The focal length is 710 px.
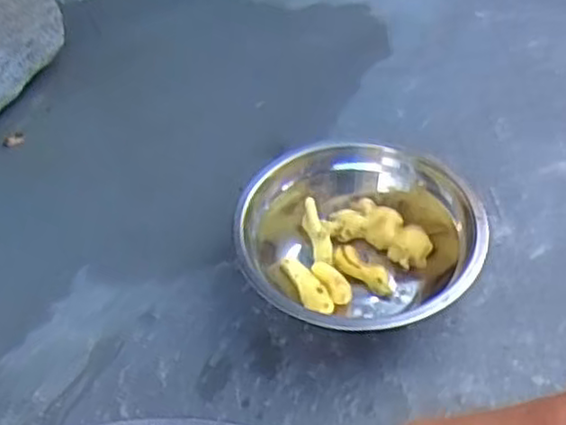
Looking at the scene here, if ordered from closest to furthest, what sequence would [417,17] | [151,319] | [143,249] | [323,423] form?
[323,423] < [151,319] < [143,249] < [417,17]

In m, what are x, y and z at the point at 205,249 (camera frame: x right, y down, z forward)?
(-0.061, 0.029, 0.557)

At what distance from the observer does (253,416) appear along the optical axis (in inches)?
18.35

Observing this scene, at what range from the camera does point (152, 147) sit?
2.106 feet

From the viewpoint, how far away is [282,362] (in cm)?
49.2

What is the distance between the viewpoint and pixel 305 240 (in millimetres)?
565

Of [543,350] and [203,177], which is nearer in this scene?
[543,350]

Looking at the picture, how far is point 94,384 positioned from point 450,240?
0.912 feet

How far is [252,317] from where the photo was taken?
514 mm

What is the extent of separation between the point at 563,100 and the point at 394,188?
0.20 m

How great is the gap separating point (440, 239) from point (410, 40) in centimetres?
26.7

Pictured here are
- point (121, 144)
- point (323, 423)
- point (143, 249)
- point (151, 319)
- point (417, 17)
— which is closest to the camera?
point (323, 423)

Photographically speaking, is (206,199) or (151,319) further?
(206,199)

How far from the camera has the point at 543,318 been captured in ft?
1.65

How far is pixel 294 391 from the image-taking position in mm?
477

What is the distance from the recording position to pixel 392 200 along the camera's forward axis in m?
0.57

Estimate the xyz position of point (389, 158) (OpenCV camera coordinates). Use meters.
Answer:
(0.081, -0.042, 0.543)

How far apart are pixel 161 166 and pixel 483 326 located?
30.5cm

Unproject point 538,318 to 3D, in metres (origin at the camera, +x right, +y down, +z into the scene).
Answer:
(0.181, 0.075, 0.503)

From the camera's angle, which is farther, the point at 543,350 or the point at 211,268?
the point at 211,268

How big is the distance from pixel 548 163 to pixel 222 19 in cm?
36.1

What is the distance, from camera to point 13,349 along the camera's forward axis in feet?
1.69

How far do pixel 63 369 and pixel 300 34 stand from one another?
41.8cm
